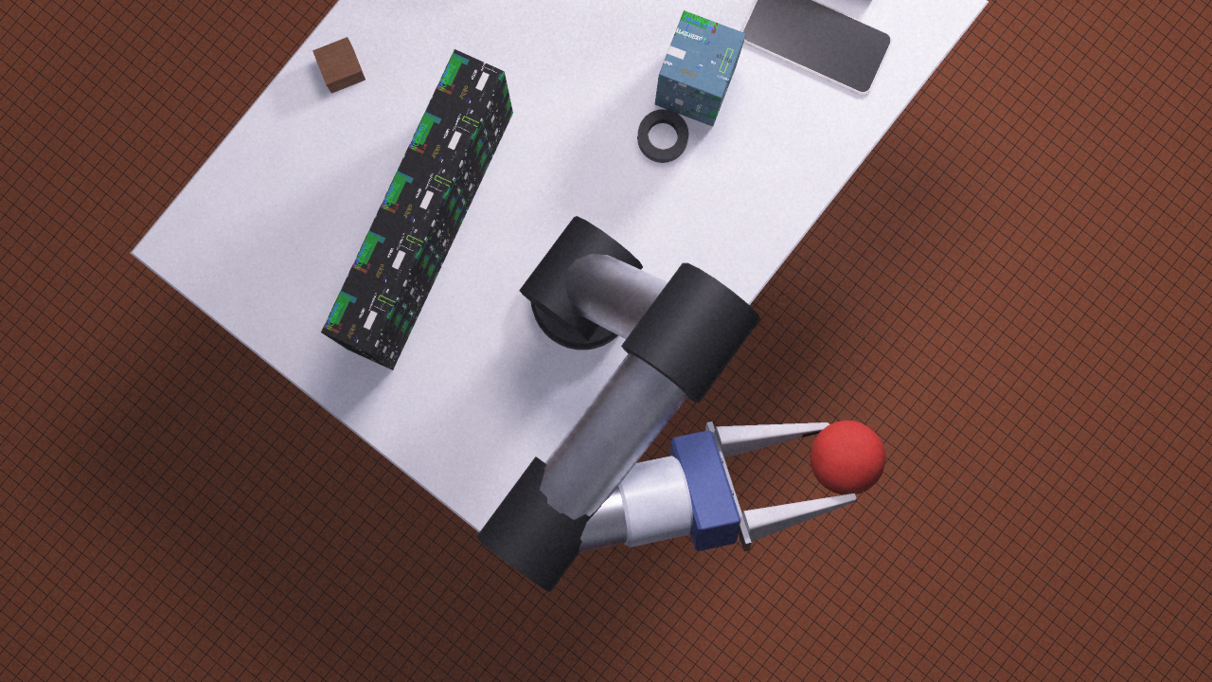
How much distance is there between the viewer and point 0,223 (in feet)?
8.638

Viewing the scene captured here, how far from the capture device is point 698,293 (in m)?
1.536

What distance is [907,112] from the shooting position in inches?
104.49

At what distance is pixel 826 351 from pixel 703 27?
0.889 meters

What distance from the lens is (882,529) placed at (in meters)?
2.597

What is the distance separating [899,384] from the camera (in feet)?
8.585

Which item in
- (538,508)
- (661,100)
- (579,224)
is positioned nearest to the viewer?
(538,508)

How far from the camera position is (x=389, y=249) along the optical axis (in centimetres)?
175.1

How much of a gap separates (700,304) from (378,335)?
36.5 centimetres

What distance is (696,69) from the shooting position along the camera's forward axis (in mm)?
1821

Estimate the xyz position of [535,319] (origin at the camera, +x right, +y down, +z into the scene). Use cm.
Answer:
(-7.5, -2.3, 193.3)

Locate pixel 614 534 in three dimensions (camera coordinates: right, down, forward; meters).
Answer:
(0.008, 0.173, 1.624)

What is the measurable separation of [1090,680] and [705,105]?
1.166m

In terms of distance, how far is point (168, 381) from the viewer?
8.571 ft

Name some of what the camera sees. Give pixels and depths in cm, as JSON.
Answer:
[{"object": "box", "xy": [699, 68], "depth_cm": 182.1}, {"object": "cube", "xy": [339, 64], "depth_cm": 191.8}]

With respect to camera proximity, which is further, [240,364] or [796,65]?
[240,364]

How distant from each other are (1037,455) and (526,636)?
0.774 m

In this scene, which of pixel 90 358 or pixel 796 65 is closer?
pixel 796 65
